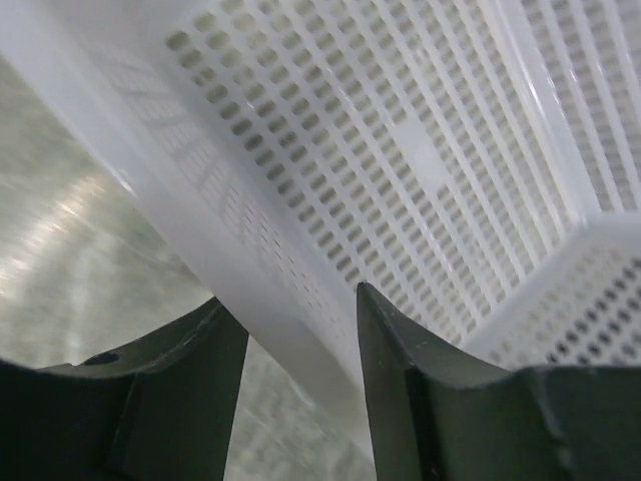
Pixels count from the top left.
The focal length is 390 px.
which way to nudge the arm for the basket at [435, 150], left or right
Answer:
right
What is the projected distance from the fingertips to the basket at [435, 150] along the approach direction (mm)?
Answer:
114
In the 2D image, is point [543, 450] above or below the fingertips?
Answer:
below
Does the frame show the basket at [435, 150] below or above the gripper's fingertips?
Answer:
above
